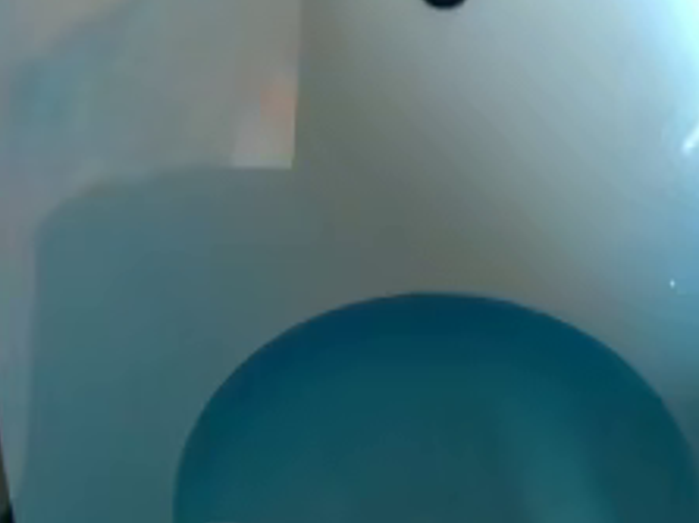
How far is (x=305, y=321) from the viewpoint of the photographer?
7.3 cm

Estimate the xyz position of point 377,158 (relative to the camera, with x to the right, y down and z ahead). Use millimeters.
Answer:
(2, -7, 69)

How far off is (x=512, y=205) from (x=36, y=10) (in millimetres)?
33

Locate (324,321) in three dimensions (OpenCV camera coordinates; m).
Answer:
(-0.002, 0.004, 0.072)

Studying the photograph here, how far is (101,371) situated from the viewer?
0.245 ft

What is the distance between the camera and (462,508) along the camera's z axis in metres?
0.076

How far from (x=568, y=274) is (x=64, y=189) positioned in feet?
0.115

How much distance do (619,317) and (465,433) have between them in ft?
0.046

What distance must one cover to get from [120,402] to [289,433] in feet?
0.041

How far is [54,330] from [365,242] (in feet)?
0.076

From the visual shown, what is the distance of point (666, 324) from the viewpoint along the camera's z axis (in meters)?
0.071

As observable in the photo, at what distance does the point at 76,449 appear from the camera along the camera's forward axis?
77 mm

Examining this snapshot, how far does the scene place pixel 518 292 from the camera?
7.1cm

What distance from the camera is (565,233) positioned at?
0.228ft

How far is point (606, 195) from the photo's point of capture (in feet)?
0.225

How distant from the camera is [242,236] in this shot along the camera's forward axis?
0.234 ft

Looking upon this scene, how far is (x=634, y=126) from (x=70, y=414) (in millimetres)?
45

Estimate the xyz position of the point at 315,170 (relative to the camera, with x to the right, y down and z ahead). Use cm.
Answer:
(-0.2, -0.6, 7.0)
